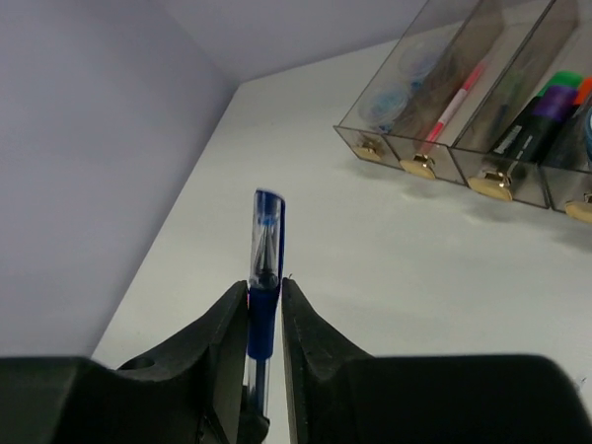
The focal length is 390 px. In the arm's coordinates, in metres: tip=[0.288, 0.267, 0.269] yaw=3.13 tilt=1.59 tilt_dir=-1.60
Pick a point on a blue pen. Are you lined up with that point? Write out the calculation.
Blue pen: at (268, 221)
Going straight down, the gripper lands at: (465, 430)
Gap right in the image ≈ 0.019 m (measured in the arm's xy plane; from this camera angle, the point appears left of the landing spot)
Gap up in the image ≈ 0.009 m
Image right, in the arm's axes = (cos(yaw), sin(yaw)) = (cos(3.13), sin(3.13)) = (-1.000, 0.012)
Image up, in the arm's axes = (-sin(yaw), cos(yaw)) = (-0.012, -1.000)
Move = gap right × image right + gap up × image up = 0.019 × (-1.000, 0.012) + 0.009 × (-0.012, -1.000) = (-0.019, -0.009) m
Goal = tip + move = (0.288, 0.267) + (-0.019, -0.009) = (0.269, 0.258) m
Length of the move = √((-0.019)² + (-0.009)²) = 0.021 m
Lined up (within 0.02 m)? 0.021 ≥ 0.02, so no
